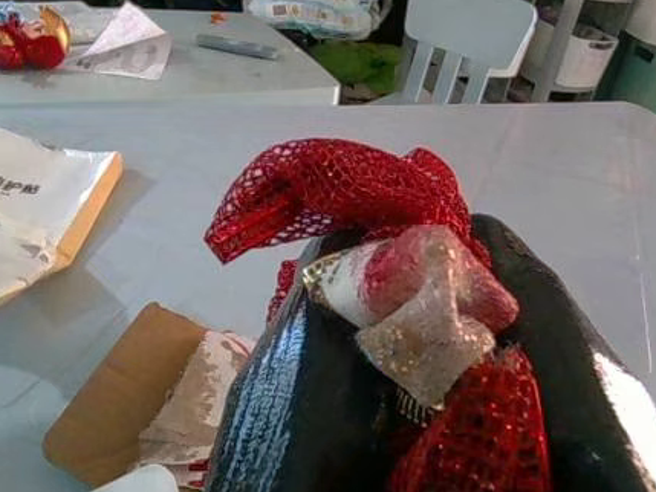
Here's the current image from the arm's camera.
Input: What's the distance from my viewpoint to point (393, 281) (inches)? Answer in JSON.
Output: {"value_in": 2.5}
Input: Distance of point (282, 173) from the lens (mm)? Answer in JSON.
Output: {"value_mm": 73}
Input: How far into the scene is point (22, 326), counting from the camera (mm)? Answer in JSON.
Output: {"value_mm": 241}
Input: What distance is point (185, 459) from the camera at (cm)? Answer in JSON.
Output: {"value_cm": 19.3}
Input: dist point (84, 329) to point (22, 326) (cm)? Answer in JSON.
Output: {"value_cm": 2.2}
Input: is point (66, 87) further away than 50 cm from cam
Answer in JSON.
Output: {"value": true}
